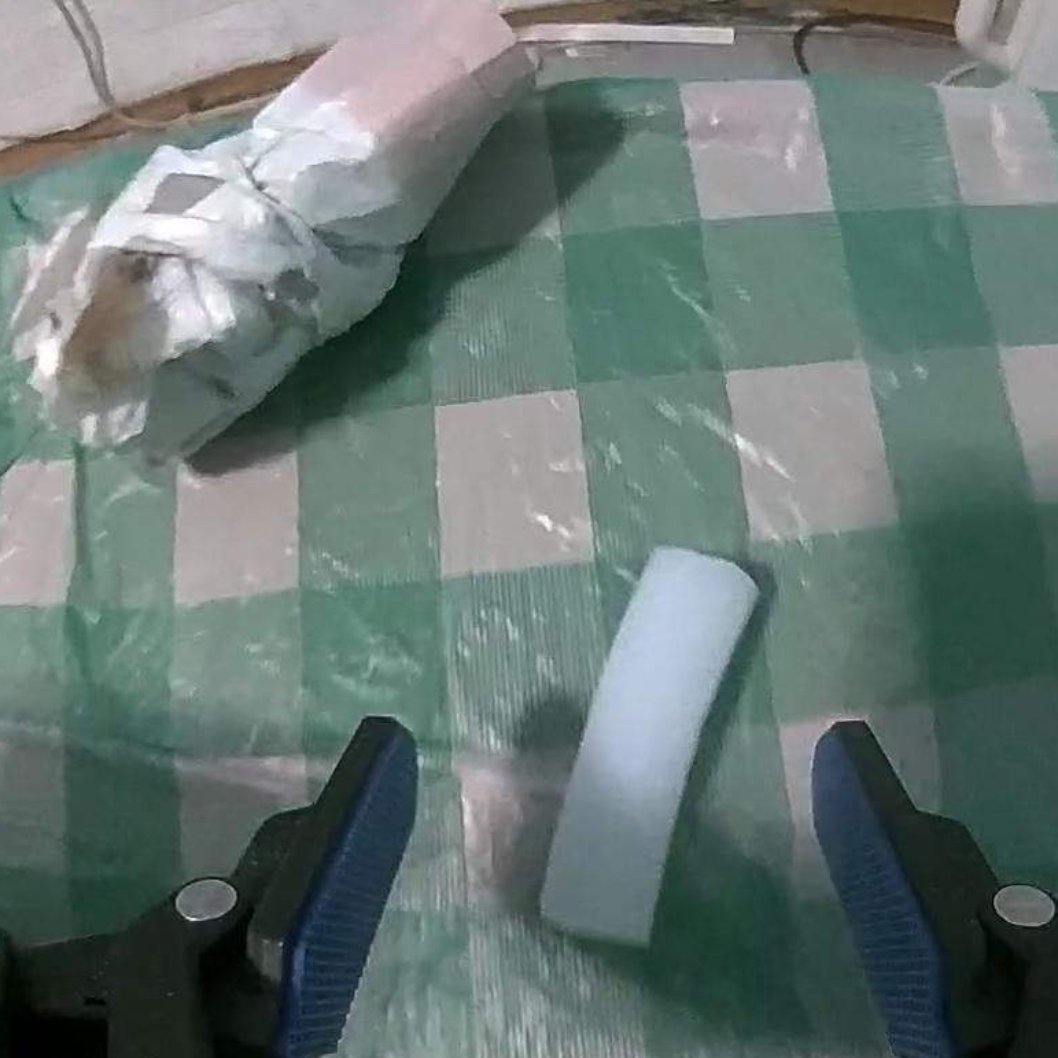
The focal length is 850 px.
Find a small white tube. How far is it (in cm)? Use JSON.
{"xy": [685, 619], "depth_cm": 14.3}
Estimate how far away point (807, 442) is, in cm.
16.2
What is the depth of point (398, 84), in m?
0.14
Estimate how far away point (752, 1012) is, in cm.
13.0
